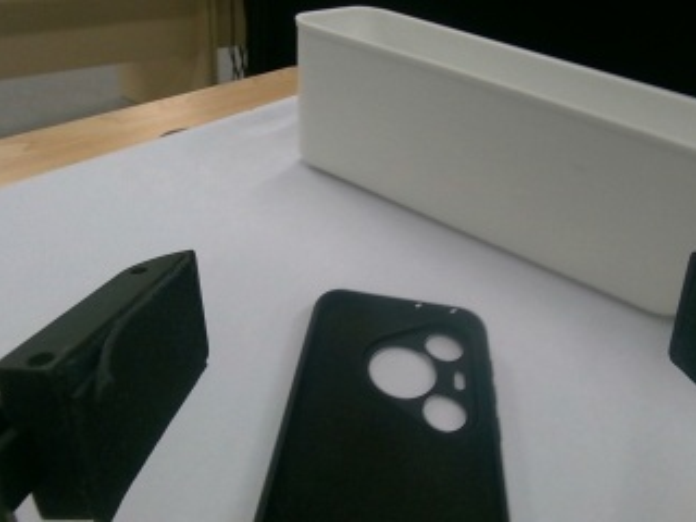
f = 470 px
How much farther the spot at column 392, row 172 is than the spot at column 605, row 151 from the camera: 7.6 centimeters.
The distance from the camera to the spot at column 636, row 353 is 22.1 centimeters.
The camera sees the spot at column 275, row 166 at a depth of 33.0 centimeters.
